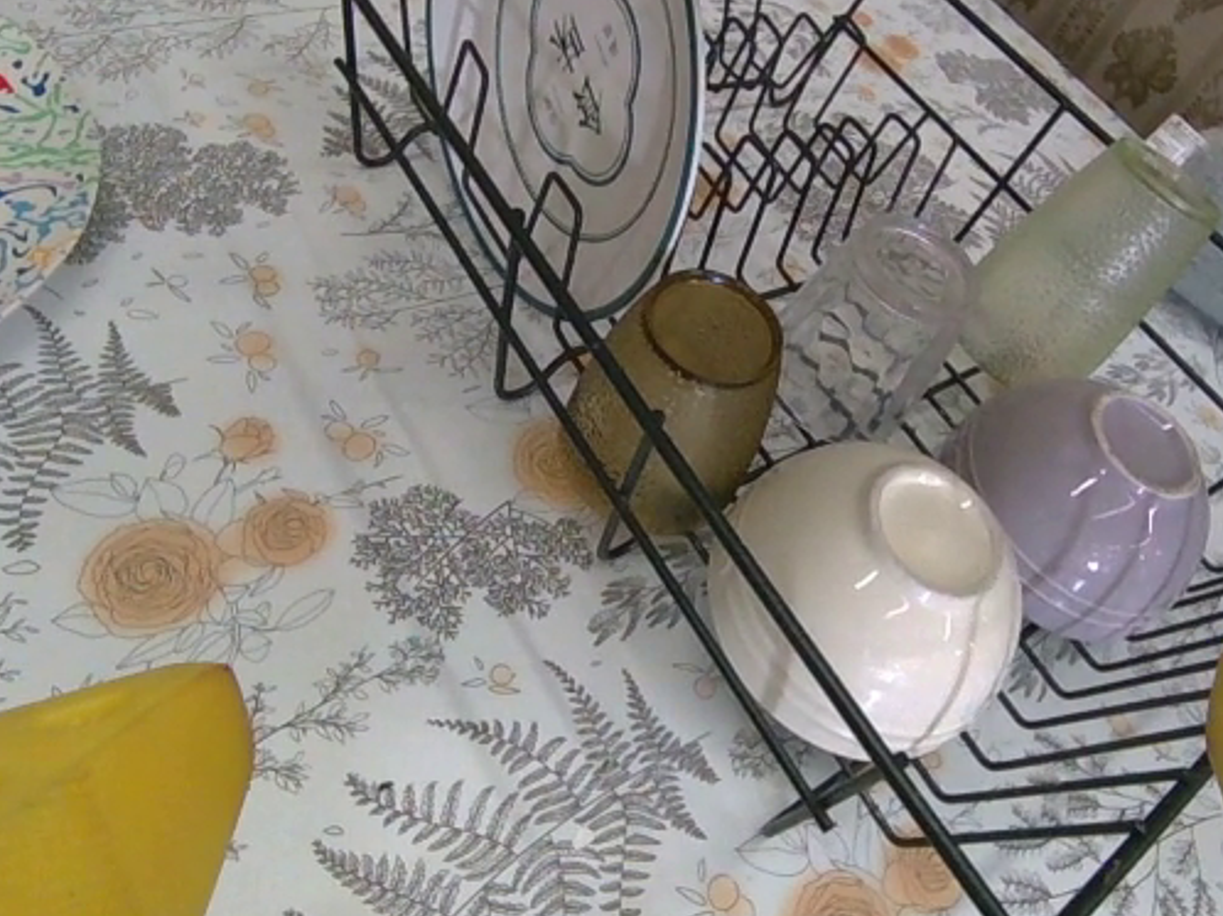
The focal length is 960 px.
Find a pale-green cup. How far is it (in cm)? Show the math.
Pixel: (1089, 263)
Edges: (986, 372), (1175, 164)
Size in the image = sqrt((1175 - 986)^2 + (372 - 164)^2) = 281 px
Real size: about 12.4 cm
Distance = focal length * real size / size in the image = 960 * 12.4 / 281 = 42.4 cm
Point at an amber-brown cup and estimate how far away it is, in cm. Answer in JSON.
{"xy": [676, 386], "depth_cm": 29.5}
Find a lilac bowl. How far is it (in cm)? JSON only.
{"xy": [1089, 497], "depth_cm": 36.0}
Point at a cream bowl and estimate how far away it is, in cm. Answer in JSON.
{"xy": [880, 595], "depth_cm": 29.5}
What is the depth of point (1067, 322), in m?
0.439
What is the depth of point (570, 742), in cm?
31.8
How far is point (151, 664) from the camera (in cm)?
28.9
